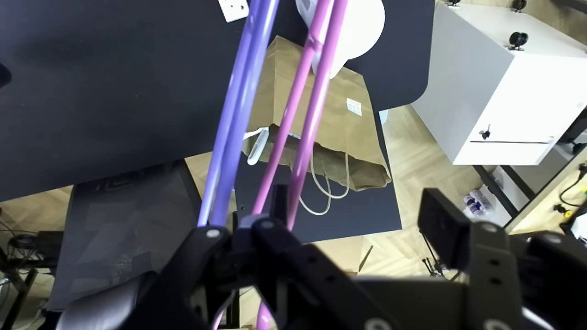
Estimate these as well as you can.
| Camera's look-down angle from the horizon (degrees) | 46 |
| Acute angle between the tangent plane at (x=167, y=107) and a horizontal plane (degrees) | 0 |
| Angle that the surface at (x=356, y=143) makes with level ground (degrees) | 76 |
